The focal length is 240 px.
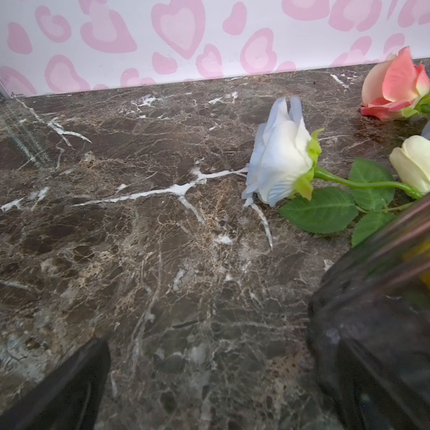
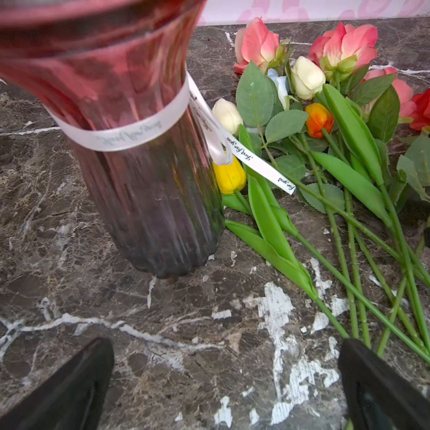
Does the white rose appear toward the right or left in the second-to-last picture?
Right.
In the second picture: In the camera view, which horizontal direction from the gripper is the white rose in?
Right.
